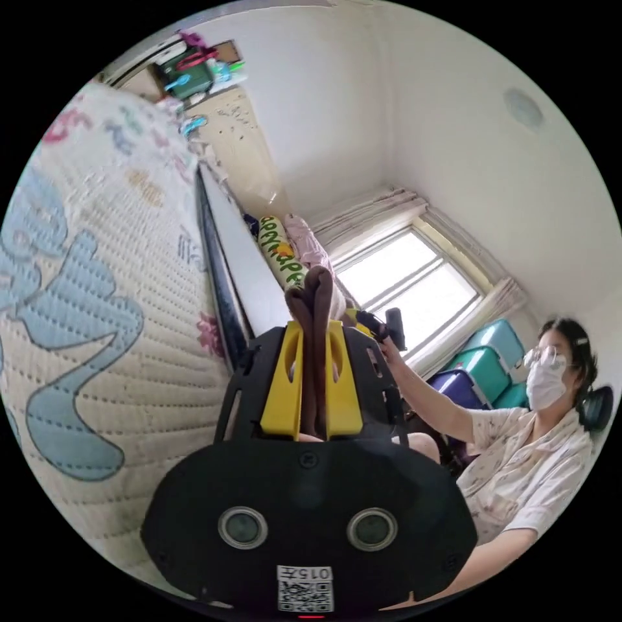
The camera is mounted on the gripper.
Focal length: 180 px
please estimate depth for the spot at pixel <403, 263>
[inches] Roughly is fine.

108 inches, roughly.

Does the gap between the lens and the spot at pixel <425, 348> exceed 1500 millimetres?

yes

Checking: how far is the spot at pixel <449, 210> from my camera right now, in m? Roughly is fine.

Roughly 2.30 metres from the viewpoint.

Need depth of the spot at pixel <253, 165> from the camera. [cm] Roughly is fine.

About 181 centimetres.

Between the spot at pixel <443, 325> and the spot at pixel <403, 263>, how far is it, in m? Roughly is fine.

Roughly 1.19 metres.

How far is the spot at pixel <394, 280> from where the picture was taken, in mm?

I'd say 2672 millimetres.

